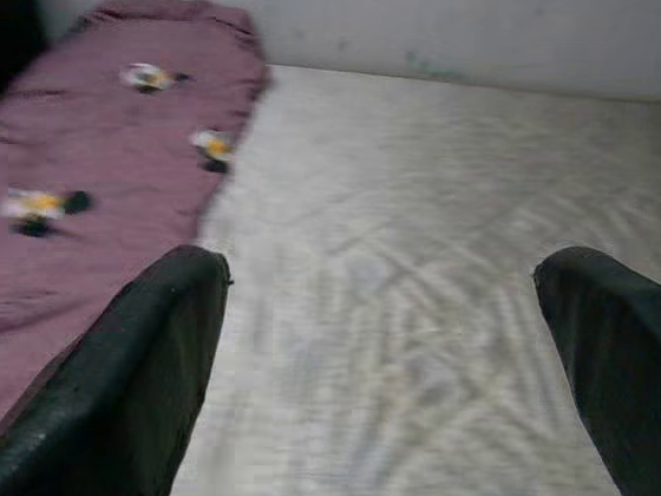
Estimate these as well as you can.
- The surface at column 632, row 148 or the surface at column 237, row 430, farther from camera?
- the surface at column 632, row 148
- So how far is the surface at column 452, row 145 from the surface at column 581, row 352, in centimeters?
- 97 cm
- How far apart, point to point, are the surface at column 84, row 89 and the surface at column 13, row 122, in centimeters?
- 15 cm
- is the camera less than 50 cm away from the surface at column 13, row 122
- no
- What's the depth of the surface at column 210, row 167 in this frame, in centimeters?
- 84 cm
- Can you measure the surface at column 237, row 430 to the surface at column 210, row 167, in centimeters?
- 49 cm
